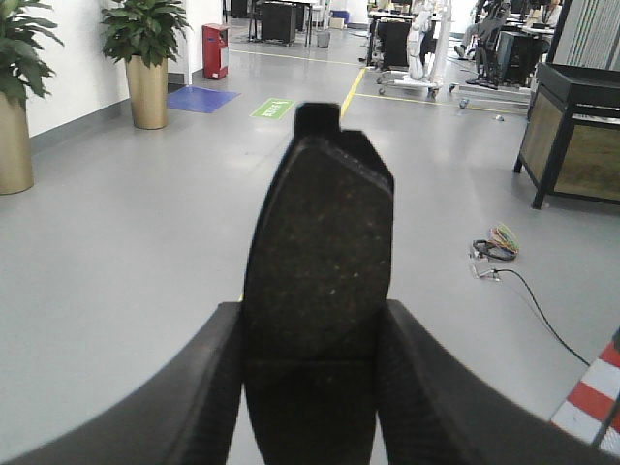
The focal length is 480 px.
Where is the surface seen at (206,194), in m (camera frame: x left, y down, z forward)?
(0.576, -0.128, 2.701)

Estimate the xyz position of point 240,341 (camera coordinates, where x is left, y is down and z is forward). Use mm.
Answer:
(16, 30, 113)

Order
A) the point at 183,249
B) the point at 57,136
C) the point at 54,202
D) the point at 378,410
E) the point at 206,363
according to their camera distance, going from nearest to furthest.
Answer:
the point at 206,363 < the point at 378,410 < the point at 183,249 < the point at 54,202 < the point at 57,136

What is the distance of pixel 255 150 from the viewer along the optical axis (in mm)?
3423

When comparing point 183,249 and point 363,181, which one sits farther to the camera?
point 183,249

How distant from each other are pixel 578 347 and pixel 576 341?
33mm

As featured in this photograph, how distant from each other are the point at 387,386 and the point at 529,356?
1.856m

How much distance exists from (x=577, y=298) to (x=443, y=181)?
1.282 meters

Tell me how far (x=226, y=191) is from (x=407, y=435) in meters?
2.721

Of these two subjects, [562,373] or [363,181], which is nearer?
[363,181]

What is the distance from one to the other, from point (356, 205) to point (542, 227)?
2.875 metres

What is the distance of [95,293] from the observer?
183.6cm

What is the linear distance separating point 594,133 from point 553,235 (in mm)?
629

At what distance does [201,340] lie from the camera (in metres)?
0.102

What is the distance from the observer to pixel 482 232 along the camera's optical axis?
2.577 m

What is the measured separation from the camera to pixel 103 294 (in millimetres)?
1833

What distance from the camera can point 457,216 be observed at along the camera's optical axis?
2.722 metres

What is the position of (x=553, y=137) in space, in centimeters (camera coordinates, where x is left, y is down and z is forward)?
(-141.5, -46.2, 278.1)

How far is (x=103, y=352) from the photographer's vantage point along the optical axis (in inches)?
61.72

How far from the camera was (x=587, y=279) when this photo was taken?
7.316ft

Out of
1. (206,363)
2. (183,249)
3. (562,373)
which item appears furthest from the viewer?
(183,249)

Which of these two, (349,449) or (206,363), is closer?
(206,363)

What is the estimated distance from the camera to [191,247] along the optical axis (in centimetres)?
217.5
